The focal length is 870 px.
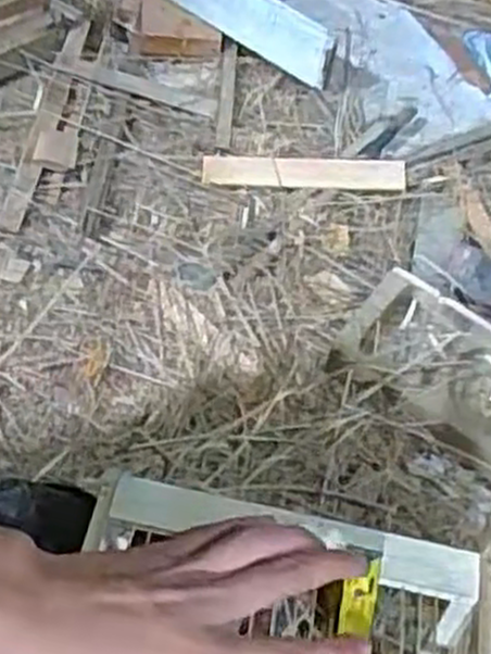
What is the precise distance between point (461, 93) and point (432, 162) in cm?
12.3

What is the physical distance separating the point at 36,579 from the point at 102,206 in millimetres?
596

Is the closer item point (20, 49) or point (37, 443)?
point (37, 443)

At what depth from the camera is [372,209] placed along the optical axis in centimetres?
93.0

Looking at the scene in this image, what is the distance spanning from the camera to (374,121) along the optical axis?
999 millimetres

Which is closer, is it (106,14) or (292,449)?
(292,449)

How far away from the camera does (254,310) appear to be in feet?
2.864

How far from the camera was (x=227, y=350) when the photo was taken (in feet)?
2.760

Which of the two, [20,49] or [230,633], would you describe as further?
[20,49]

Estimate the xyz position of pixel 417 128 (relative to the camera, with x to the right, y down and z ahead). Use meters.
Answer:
(0.196, -0.227, 0.986)

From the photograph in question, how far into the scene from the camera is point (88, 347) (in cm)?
81.2

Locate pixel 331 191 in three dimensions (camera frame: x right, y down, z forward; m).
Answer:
(0.093, -0.147, 0.938)

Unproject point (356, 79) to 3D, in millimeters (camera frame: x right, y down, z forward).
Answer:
(134, -299, 1039)

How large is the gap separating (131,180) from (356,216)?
248 mm

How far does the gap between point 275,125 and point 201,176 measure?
0.456ft

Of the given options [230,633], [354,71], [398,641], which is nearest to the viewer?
[230,633]

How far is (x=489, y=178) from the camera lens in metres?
0.986

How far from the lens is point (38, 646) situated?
1.246 feet

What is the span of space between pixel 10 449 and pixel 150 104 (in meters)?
0.463

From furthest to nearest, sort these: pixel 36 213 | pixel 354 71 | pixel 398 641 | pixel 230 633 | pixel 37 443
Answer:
1. pixel 354 71
2. pixel 36 213
3. pixel 37 443
4. pixel 398 641
5. pixel 230 633

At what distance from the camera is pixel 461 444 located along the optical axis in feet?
2.513

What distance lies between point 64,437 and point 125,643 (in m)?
0.394

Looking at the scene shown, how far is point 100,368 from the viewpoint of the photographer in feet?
2.634
